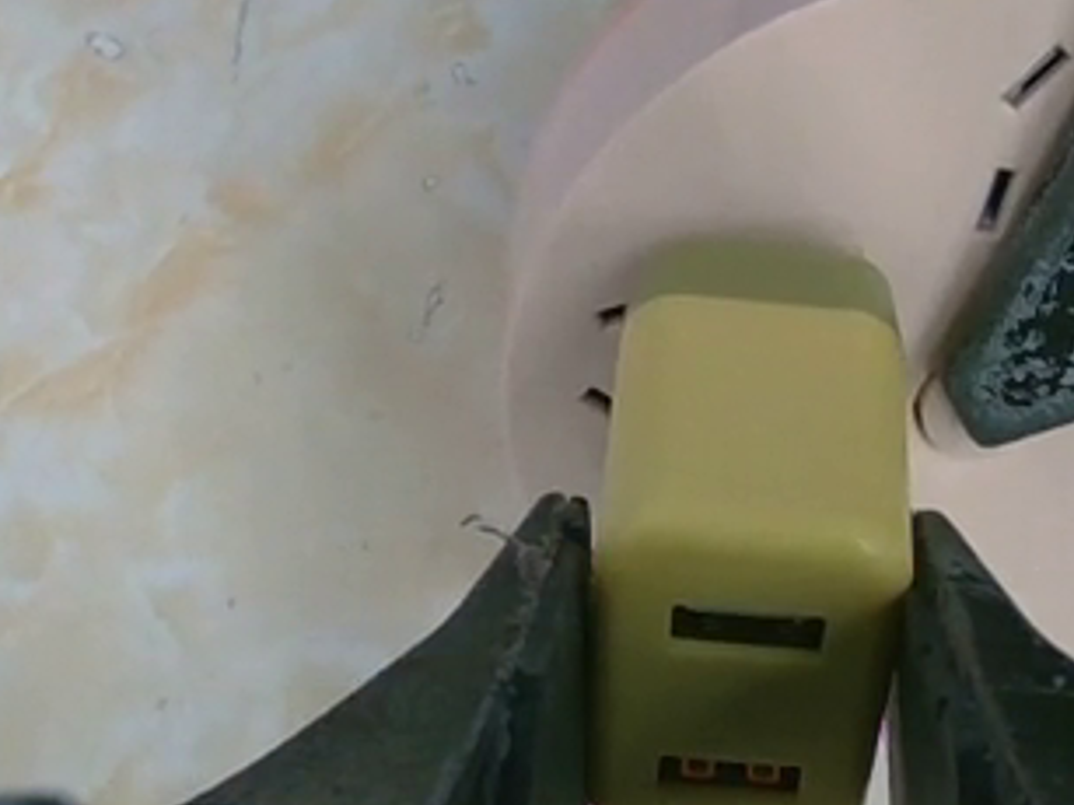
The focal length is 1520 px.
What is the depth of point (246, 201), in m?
0.25
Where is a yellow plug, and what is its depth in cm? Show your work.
Pixel: (750, 530)
Opposite edges: (595, 540), (910, 549)
Span in pixels = sqrt((910 - 595)^2 + (549 - 540)^2) = 315 px
True span: about 2.5 cm
Distance from the camera = focal length * true span / span in pixels = 1520 * 2.5 / 315 = 12.1 cm
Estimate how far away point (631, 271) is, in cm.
15.7
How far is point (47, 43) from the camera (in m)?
0.25
